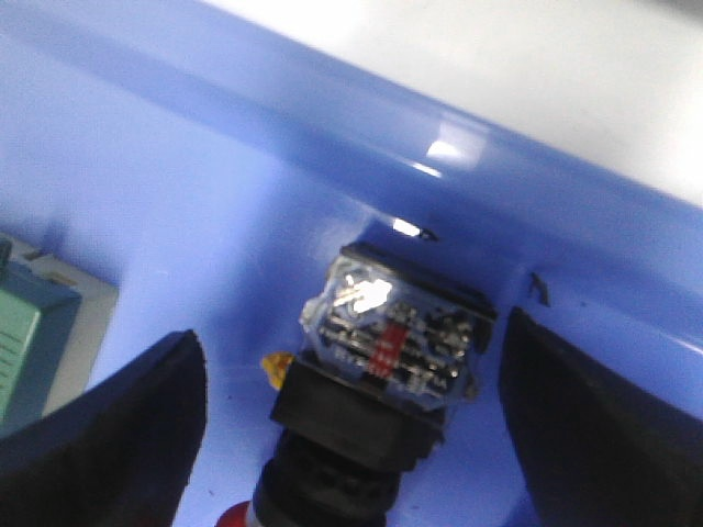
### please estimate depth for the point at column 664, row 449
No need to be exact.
3 inches

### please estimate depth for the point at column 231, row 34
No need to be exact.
4 inches

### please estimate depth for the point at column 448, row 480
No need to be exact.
5 inches

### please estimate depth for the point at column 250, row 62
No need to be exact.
4 inches

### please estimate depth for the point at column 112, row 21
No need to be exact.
5 inches

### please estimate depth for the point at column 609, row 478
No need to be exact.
3 inches

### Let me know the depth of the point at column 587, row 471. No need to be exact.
3 inches

